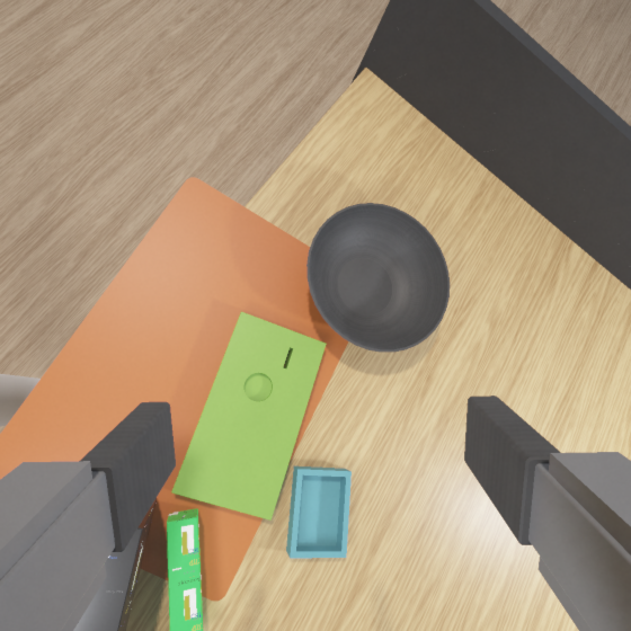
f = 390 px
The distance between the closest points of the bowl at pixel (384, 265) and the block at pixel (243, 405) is 22 mm.
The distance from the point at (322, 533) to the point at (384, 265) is 344 mm.
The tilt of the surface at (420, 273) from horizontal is 48 degrees.
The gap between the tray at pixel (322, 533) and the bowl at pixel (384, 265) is 143 mm.
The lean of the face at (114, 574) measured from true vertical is 90 degrees.
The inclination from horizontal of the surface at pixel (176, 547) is 0 degrees.
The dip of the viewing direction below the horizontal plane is 71 degrees.
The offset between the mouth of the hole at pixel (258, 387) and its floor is 7 mm.
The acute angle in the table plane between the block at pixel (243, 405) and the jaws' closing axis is 71 degrees.
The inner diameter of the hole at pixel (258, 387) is 33 mm.
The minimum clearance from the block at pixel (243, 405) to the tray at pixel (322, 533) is 12 mm.
